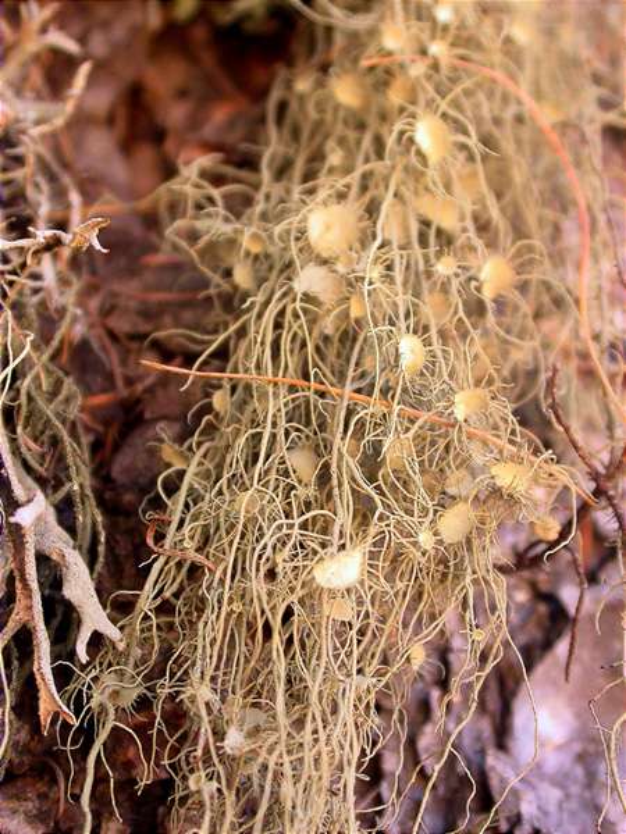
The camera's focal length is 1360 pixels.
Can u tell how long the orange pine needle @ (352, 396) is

6.7cm.

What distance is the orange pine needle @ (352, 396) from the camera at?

19.5cm.

